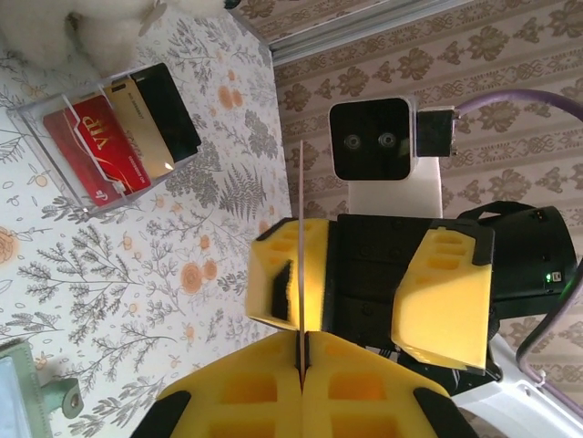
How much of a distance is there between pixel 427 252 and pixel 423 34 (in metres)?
0.751

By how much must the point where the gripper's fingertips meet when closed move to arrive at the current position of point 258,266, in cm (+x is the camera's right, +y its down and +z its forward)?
(-1.6, -1.7, 4.1)

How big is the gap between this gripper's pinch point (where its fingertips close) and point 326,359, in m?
0.021

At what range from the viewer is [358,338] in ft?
0.605

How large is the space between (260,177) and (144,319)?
1.158ft

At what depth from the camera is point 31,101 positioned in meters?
0.296

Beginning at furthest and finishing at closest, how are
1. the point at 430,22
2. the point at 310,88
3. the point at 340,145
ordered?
the point at 310,88
the point at 430,22
the point at 340,145

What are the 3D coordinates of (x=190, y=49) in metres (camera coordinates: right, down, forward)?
(-0.151, -0.247, 0.512)

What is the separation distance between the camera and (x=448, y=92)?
28.02 inches

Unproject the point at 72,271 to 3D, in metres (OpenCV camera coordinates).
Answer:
(-0.196, 0.046, 0.310)

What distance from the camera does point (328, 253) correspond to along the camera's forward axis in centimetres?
18.2

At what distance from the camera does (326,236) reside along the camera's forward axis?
17.5 cm

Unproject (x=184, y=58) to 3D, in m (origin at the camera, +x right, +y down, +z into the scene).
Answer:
(-0.155, -0.226, 0.496)

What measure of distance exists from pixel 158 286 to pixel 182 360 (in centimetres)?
9.6

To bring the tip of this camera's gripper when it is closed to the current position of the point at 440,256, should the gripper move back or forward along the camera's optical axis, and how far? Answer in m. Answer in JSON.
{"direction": "forward", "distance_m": 0.032}

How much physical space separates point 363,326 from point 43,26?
32.7 cm

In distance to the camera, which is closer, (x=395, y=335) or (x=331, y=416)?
(x=331, y=416)

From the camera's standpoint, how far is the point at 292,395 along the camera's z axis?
6.1 cm

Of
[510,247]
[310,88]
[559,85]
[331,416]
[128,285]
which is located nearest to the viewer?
[331,416]

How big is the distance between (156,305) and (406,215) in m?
0.312

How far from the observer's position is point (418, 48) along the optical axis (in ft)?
2.408

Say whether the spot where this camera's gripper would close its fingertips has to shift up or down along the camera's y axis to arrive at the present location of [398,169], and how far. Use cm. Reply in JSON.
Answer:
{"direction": "up", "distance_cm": 6.0}

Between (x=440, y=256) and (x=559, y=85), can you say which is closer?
(x=440, y=256)

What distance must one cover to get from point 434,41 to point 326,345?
802 mm

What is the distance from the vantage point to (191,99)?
50.0 cm

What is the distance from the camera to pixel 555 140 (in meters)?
0.641

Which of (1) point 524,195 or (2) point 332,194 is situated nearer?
(1) point 524,195
